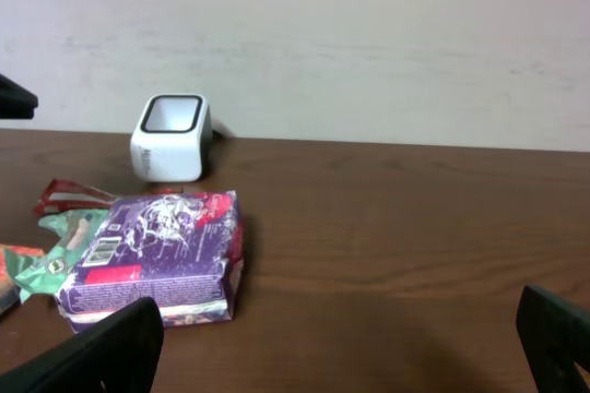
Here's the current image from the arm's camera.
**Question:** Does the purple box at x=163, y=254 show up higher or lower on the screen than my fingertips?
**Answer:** higher

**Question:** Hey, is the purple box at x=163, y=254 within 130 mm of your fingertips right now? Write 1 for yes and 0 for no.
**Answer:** 0

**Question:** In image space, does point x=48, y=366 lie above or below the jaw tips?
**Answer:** below

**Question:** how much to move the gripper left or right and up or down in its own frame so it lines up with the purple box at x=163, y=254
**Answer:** 129 mm to the left, then 82 mm down

